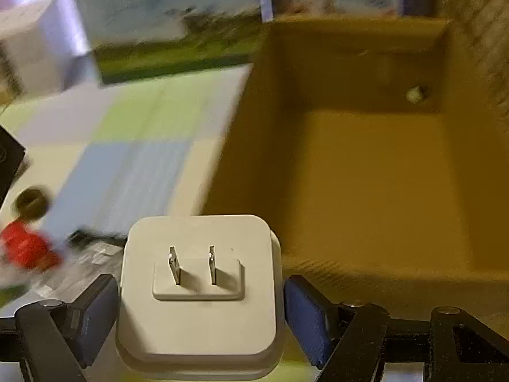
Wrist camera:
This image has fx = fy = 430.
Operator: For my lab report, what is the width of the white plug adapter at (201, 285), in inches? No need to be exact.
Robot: approximately 2 inches
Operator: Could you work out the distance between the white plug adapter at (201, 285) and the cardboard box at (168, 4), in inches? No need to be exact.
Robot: approximately 21 inches
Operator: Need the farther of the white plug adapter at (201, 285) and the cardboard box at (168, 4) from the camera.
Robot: the cardboard box
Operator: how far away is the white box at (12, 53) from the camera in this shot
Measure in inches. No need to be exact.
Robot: approximately 25 inches
